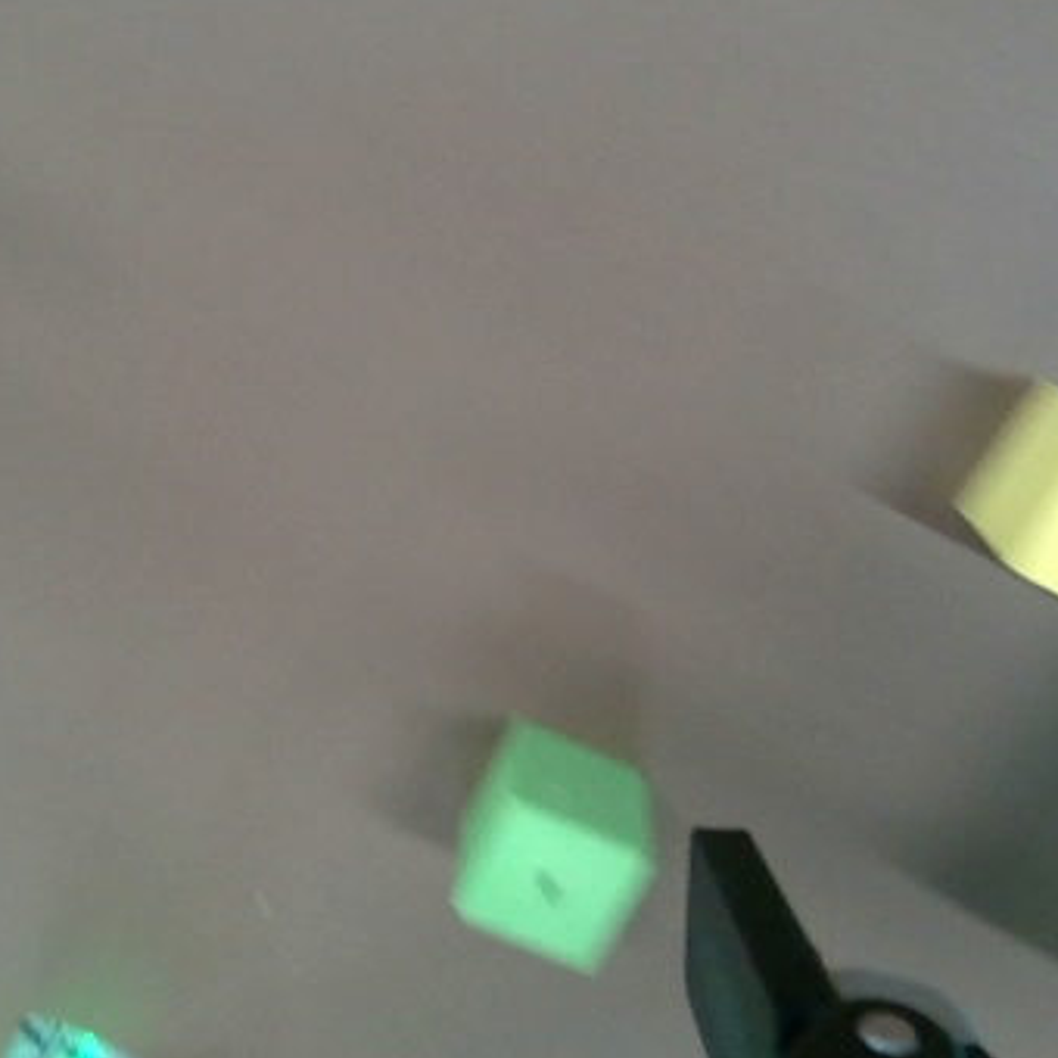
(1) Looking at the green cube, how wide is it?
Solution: Approx. 8.0 cm
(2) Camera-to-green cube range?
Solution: Approx. 47.7 cm
